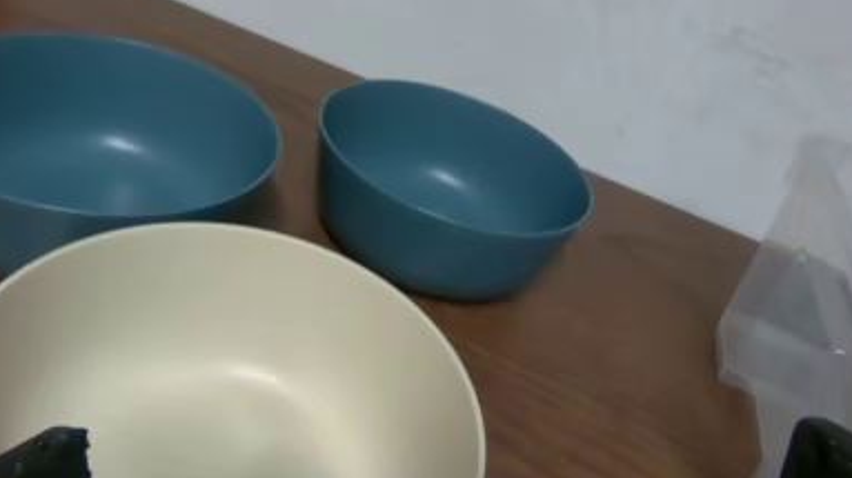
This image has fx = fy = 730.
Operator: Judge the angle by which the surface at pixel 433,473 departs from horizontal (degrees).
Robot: 71
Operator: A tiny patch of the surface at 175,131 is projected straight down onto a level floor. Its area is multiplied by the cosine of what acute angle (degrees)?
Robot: 69
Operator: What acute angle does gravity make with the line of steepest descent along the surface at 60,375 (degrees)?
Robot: 33
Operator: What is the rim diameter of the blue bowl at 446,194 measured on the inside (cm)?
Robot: 15
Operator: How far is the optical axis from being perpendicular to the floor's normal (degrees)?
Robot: 33
